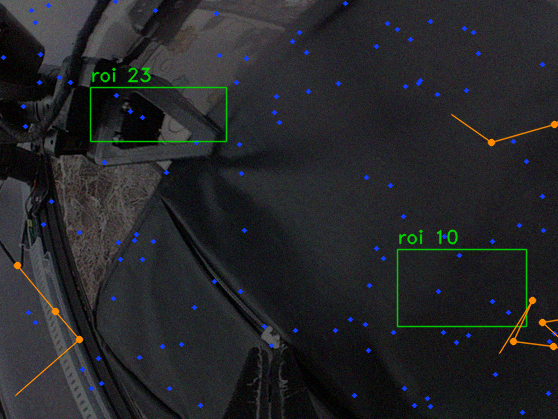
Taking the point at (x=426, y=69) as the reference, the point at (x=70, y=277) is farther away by 0.22 m.
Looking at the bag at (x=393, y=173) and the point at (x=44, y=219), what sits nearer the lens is the bag at (x=393, y=173).
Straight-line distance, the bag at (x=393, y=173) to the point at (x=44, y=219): 0.55 m.
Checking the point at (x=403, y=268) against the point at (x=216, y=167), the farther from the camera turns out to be the point at (x=216, y=167).
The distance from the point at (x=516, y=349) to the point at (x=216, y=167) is 0.17 m.
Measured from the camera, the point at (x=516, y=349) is 0.09 m away.
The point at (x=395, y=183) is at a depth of 0.13 m.
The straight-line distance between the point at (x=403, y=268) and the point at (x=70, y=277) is 0.43 m.
